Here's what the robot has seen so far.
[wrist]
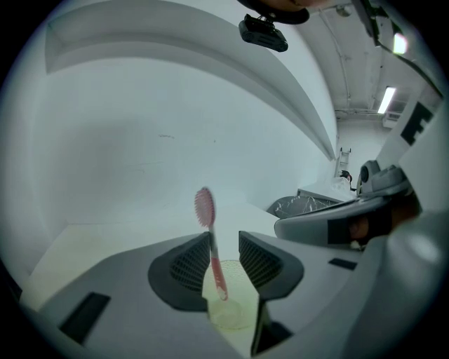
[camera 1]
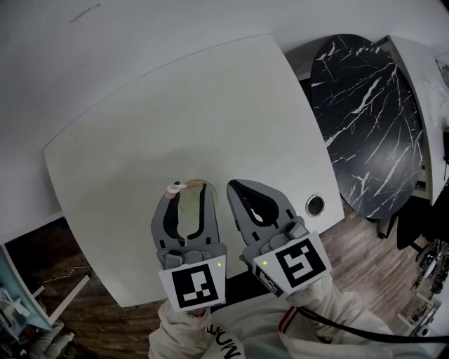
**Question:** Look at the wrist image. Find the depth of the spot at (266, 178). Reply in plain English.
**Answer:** The spot at (266, 178) is at a depth of 23.3 inches.

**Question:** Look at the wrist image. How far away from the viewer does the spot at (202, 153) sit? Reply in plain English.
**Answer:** The distance between the lens and the spot at (202, 153) is 14.7 inches.

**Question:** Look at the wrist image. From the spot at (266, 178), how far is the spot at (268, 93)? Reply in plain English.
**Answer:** A straight line from the spot at (266, 178) to the spot at (268, 93) would be 19.5 inches long.

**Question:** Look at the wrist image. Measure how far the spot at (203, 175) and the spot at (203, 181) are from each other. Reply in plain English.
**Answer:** Measured in 3D, the distance from the spot at (203, 175) to the spot at (203, 181) is 1.0 inches.

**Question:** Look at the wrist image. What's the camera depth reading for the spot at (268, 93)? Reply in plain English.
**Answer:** Measured from the camera, the spot at (268, 93) is 18.8 inches away.

